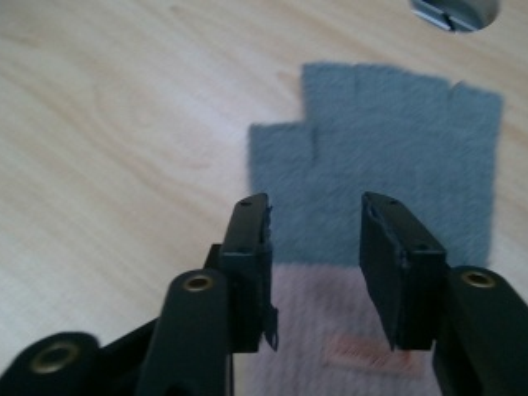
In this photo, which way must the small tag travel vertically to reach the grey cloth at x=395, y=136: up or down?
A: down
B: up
B
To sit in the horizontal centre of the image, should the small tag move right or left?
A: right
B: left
B
